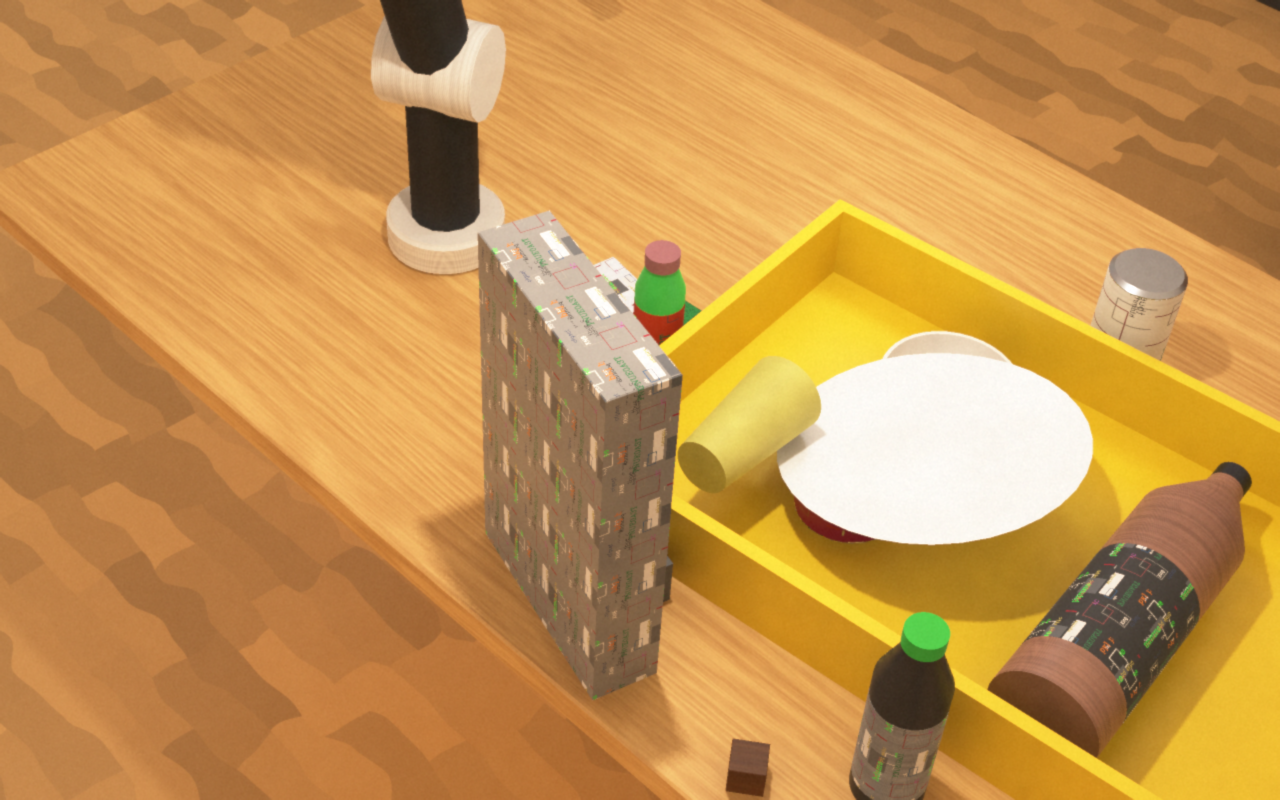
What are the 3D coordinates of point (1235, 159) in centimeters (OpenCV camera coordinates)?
(98.5, -39.8, 285.6)

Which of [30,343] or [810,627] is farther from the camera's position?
[30,343]

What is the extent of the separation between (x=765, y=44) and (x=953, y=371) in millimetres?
589

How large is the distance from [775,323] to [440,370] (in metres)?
0.305

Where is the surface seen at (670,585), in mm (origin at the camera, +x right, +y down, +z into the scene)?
(23, 142, 1319)

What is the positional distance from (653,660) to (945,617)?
23.4 centimetres

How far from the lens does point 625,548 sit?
3.792ft

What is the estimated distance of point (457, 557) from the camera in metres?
1.351

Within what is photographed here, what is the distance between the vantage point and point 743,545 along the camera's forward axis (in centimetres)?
127.5

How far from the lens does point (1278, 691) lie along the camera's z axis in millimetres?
1291

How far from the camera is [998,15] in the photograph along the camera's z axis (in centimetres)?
314.3

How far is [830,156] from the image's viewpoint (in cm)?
175.1

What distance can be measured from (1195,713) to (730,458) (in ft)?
1.282

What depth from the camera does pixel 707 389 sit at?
1495mm

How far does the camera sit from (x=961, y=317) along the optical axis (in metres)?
1.542

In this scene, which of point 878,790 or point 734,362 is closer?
point 878,790

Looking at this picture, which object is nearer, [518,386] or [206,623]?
[518,386]
